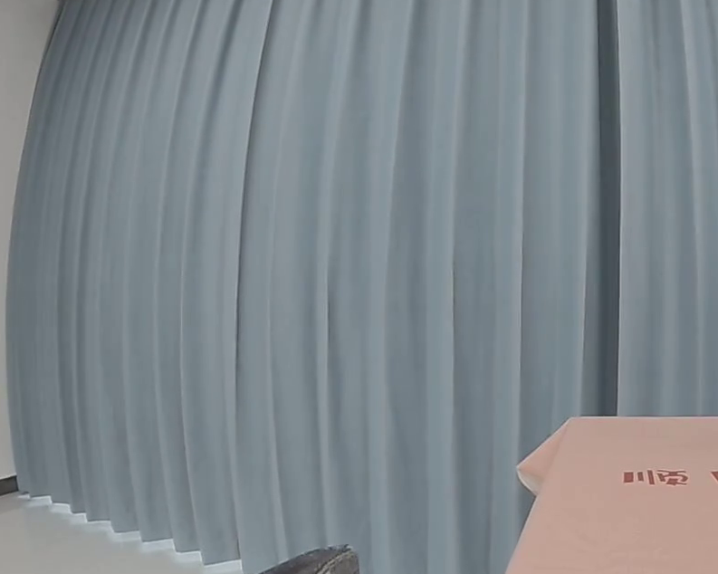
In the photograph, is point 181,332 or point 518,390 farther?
point 181,332

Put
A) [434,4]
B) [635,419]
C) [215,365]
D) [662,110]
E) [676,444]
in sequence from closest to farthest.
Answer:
[676,444] < [635,419] < [662,110] < [434,4] < [215,365]

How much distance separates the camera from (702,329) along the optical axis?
37.13 inches

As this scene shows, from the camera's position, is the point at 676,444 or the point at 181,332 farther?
the point at 181,332

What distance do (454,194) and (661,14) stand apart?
83.7cm

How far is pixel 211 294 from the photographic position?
173.9 cm

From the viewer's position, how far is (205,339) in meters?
1.741

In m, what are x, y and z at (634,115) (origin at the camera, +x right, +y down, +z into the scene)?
(0.697, -0.488, 1.069)

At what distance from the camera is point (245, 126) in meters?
1.727

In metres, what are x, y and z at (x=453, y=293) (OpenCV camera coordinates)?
(0.256, 0.017, 1.294)

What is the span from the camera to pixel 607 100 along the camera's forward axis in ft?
3.697

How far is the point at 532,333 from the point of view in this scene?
46.02 inches

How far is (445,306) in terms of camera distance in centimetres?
130.0

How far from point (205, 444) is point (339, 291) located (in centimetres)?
78.4

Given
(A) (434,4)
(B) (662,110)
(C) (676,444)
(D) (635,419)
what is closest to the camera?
(C) (676,444)

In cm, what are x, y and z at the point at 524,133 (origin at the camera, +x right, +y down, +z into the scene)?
(42.8, -43.3, 120.9)

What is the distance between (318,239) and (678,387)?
1159 mm

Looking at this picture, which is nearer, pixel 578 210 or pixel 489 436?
pixel 578 210

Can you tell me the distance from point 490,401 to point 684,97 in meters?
1.019

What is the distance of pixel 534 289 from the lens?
1176mm

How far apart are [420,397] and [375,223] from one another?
0.535 meters

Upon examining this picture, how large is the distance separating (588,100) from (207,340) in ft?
4.794

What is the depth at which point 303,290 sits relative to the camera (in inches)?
61.22
